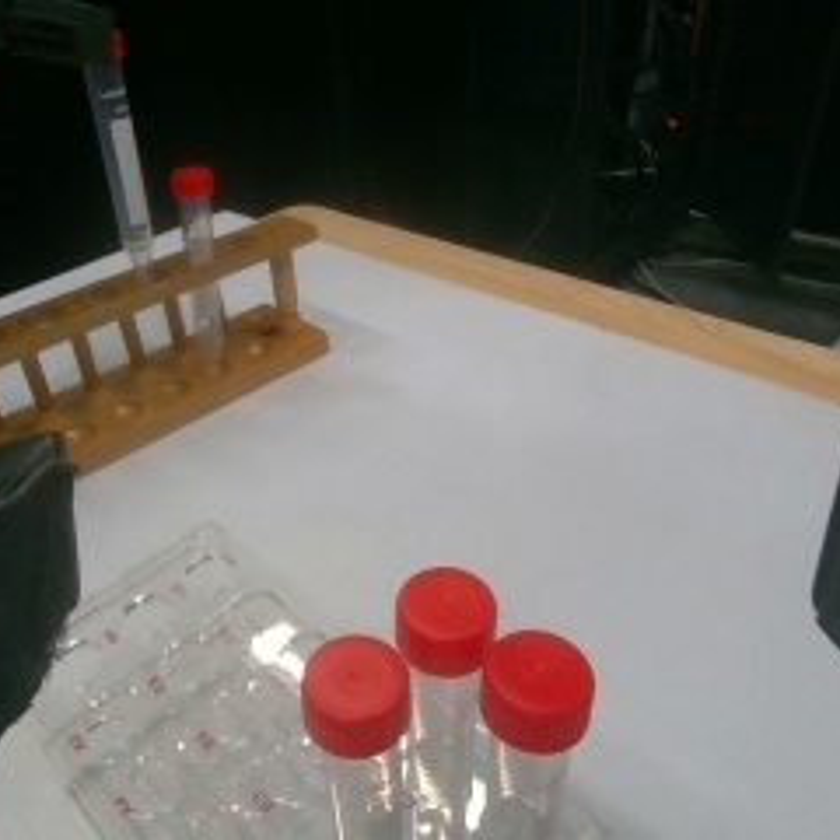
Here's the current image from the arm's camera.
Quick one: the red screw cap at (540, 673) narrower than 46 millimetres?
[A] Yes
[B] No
A
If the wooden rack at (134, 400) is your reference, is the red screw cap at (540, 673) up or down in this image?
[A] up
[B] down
B
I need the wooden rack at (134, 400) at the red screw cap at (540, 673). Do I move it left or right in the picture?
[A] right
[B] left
A
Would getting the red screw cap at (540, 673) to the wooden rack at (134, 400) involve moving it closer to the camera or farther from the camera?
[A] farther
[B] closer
A
